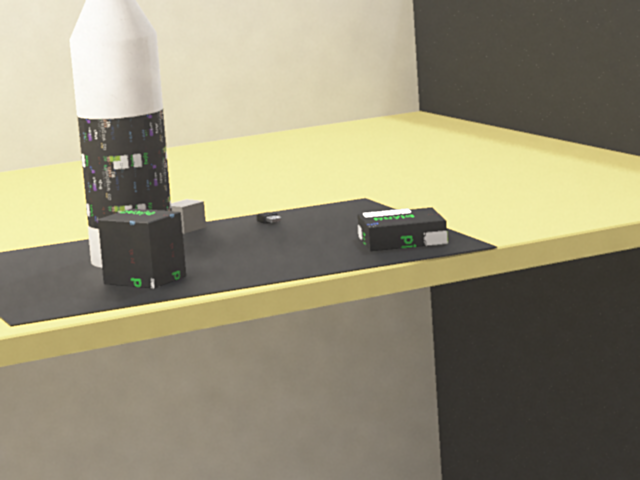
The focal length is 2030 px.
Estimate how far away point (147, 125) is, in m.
2.056
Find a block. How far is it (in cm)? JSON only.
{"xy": [191, 214], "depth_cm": 223.4}
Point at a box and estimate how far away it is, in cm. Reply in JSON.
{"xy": [402, 228], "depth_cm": 207.1}
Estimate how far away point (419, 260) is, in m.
2.024
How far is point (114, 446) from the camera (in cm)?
286.1
